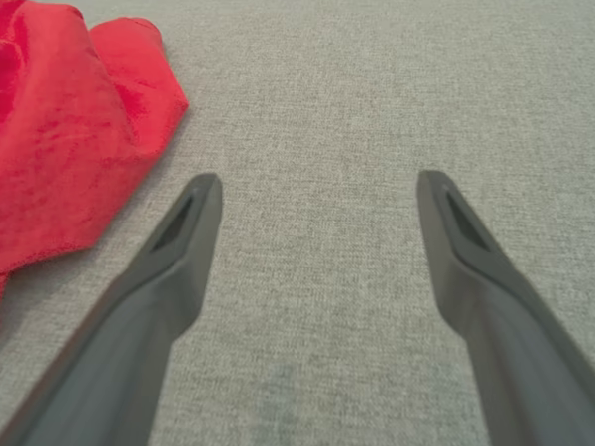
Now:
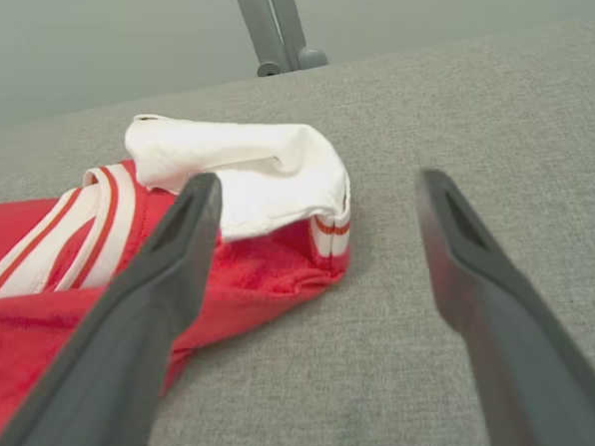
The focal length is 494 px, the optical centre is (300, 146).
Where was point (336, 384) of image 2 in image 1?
[283, 228]
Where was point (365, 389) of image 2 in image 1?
[308, 234]
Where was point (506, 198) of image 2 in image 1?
[464, 112]
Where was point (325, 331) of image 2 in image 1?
[281, 189]
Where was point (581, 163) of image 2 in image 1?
[537, 95]
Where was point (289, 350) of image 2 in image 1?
[245, 199]
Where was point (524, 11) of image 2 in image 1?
out of view
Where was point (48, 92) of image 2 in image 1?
out of view
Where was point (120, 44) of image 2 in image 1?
out of view
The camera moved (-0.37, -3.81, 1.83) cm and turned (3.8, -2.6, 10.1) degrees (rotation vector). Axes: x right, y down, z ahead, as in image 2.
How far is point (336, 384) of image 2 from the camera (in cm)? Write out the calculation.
Same point in image 1: (283, 228)
Lens distortion: small
Without the rotation = (283, 228) rotated by (-3.8, 2.6, -10.1) degrees = (323, 262)
Parallax in y = 262 - 384 = -122 px
Pixels from centre = 262 - 146 = 116 px
Depth = (focal length * move down - pixels from centre * move ahead) / parallax = (494 * (-3.81) - 116 * 1.83) / (-122) = (-1882.14 - 212.28) / (-122) = -2094.42 / (-122) = 17.2 cm
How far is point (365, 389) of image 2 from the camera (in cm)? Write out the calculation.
Same point in image 1: (308, 234)
Lens distortion: small
Without the rotation = (308, 234) rotated by (-3.8, 2.6, -10.1) degrees = (349, 264)
Parallax in y = 264 - 389 = -125 px
Pixels from centre = 264 - 146 = 118 px
Depth = (focal length * move down - pixels from centre * move ahead) / parallax = (494 * (-3.81) - 118 * 1.83) / (-125) = (-1882.14 - 215.94) / (-125) = -2098.08 / (-125) = 16.8 cm
